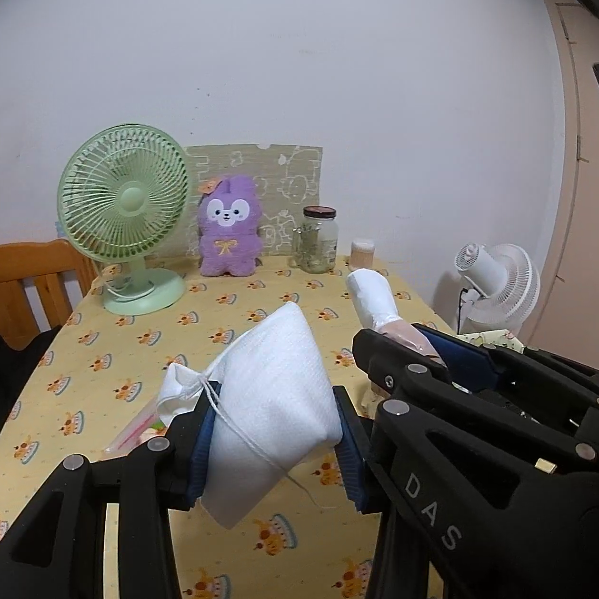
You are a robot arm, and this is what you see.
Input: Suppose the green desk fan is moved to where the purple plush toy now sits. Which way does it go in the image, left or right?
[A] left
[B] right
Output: B
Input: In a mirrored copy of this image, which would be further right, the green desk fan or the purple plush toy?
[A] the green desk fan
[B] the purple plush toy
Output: A
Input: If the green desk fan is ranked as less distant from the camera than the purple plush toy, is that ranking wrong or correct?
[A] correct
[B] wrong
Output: A
